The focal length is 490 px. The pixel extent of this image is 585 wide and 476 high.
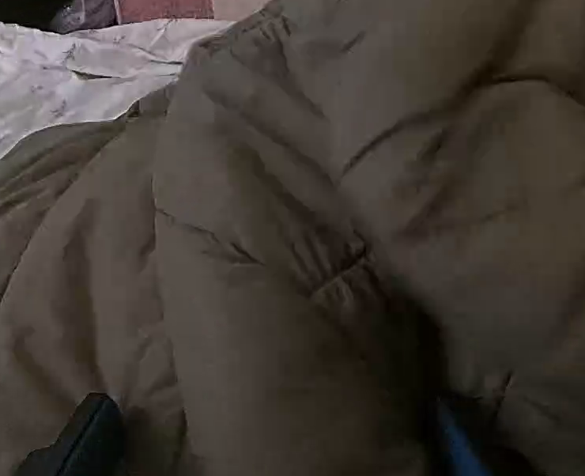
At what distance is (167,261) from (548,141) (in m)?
0.092

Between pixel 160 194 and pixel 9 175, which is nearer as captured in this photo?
pixel 160 194

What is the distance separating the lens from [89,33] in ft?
1.234

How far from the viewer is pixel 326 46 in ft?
0.397

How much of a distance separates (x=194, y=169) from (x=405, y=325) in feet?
0.219

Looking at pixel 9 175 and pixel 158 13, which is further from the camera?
pixel 158 13

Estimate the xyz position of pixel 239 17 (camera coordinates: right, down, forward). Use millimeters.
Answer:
(-42, -182, 369)

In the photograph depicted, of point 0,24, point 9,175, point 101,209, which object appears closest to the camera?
point 101,209

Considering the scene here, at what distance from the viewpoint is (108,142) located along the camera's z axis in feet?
0.605

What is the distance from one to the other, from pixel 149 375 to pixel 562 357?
90 mm

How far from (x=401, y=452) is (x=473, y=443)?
15 millimetres

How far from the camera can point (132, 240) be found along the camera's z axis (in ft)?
0.451

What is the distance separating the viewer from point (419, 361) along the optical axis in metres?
0.110

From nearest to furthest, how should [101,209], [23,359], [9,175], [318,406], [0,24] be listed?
[318,406]
[23,359]
[101,209]
[9,175]
[0,24]

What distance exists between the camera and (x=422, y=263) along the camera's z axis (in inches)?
3.89

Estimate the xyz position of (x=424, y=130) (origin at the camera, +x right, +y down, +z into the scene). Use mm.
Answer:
(28, -23, 98)

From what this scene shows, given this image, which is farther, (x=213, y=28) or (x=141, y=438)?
(x=213, y=28)

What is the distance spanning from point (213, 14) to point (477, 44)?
32.7 centimetres

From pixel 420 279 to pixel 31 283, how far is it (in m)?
0.110

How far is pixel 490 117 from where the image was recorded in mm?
95

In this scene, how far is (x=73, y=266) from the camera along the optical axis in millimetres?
133

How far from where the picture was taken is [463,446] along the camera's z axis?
8.7 centimetres

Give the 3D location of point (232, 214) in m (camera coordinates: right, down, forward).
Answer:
(-0.014, -0.006, 0.113)
